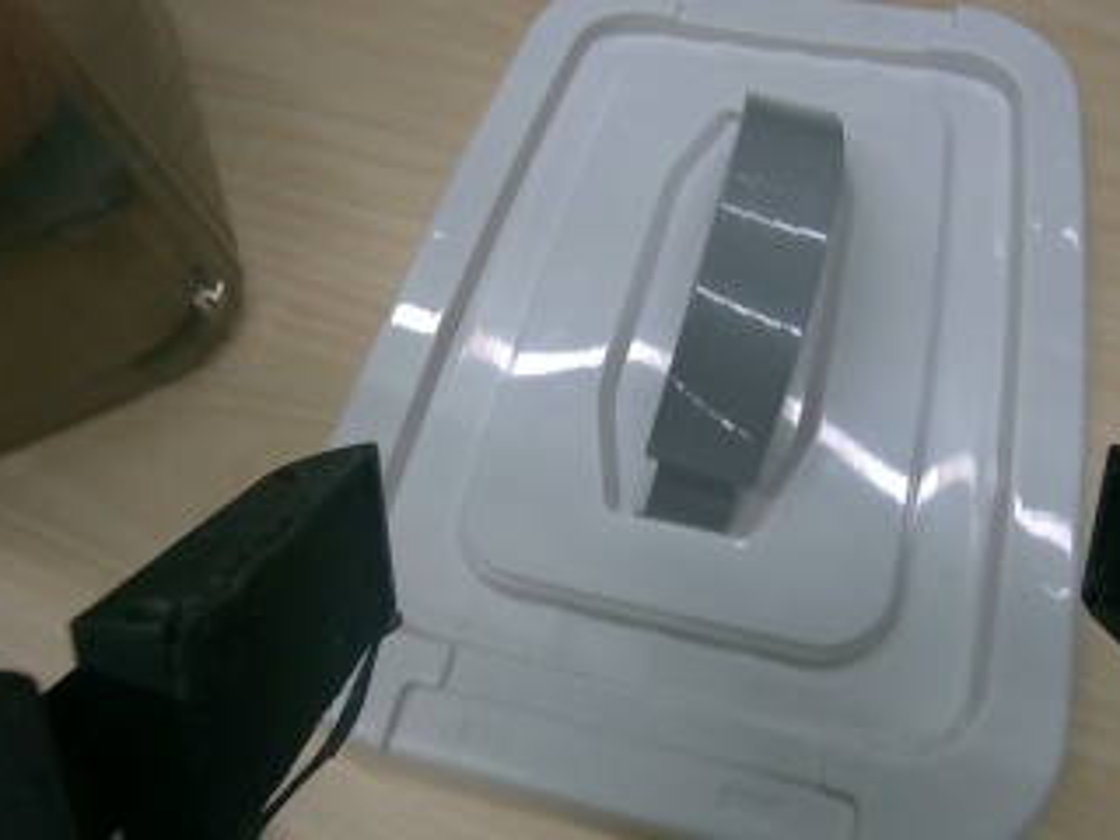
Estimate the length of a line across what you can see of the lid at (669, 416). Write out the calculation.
Actual size: about 17.9 cm
Opposite edges: (348, 411), (1083, 424)
Size in pixels = sqrt((1083 - 348)^2 + (424 - 411)^2) = 735 px
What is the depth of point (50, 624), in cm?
17.5
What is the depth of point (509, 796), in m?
0.155
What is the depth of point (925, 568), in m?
0.172
